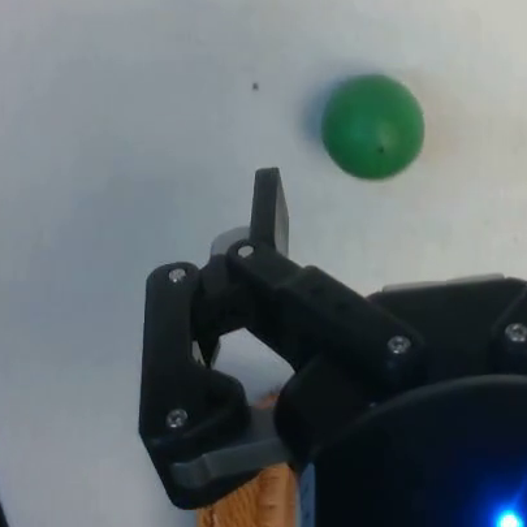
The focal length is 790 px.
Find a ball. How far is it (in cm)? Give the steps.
Position in the image: (372, 126)
Opposite edges: (372, 74), (372, 178)
Size in pixels = 178 - 74 = 104 px
Real size ~ 4.3 cm
Distance = focal length * real size / size in pixels = 790 * 4.3 / 104 = 32.7 cm
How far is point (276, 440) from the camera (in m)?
0.146
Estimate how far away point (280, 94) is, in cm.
35.3
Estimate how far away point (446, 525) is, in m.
0.102
